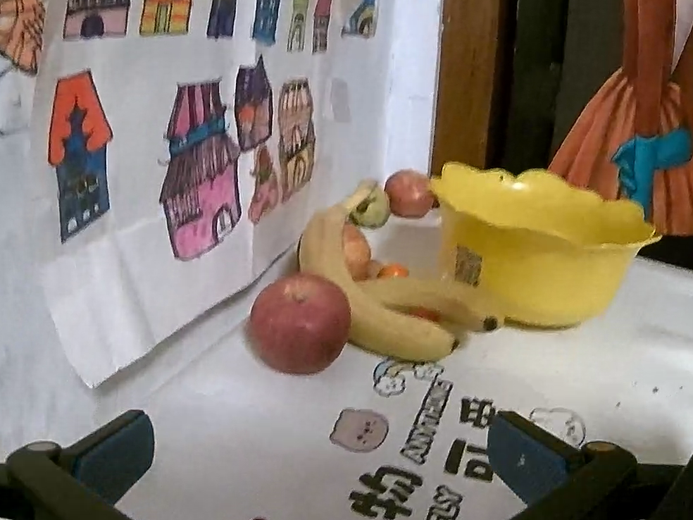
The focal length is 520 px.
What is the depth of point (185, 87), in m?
0.291
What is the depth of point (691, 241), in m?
1.049
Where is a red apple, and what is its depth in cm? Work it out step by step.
Position in the image: (302, 316)
Edge pixels: (291, 373), (307, 273)
Apparent span = √((307 − 291)² + (373 − 273)²) = 101 px
True span ≈ 6.8 cm
Distance from the camera = focal length × true span / apparent span = 520 × 6.8 / 101 = 35.0 cm
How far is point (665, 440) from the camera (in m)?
0.292
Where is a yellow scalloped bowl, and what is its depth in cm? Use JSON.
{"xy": [529, 237], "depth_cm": 35.7}
